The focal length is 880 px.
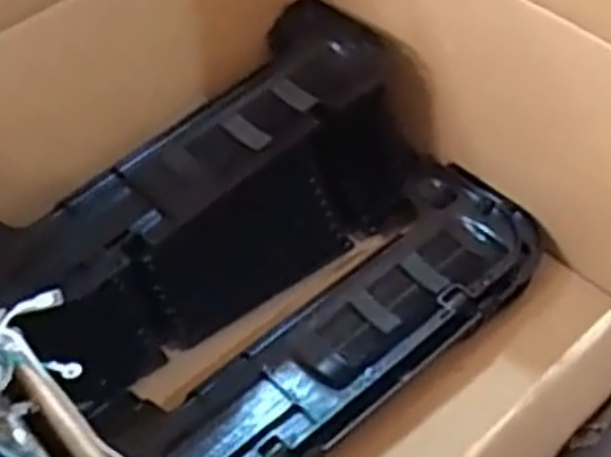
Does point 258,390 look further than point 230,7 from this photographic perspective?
No

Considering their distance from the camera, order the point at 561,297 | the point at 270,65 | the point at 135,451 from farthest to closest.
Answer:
the point at 270,65
the point at 561,297
the point at 135,451

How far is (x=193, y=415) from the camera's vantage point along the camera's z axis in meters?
0.834

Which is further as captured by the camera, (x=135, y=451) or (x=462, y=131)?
(x=462, y=131)

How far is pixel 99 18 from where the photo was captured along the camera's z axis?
34.66 inches

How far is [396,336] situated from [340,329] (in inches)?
2.40

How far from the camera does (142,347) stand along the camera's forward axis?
867 millimetres

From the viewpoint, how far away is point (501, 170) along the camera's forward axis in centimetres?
96.4

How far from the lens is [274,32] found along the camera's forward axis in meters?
1.020

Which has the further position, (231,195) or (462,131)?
(462,131)

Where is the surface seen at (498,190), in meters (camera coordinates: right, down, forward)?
(0.214, -0.042, 0.975)

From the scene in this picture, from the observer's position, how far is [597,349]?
0.579 metres

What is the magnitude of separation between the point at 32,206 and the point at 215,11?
28.3 cm

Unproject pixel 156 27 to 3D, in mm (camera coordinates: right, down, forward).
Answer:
(-153, -206, 931)

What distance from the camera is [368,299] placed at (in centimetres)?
90.3

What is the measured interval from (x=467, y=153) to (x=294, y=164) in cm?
21.1

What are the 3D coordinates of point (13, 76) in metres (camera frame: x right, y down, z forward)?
(-0.271, -0.141, 0.844)

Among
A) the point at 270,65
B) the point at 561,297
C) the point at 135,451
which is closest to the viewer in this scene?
the point at 135,451

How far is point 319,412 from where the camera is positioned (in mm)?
805

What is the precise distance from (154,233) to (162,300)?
0.070 metres

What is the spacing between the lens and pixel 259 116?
92.3cm

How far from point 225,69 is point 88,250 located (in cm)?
28.8

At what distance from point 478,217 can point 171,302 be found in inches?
13.12
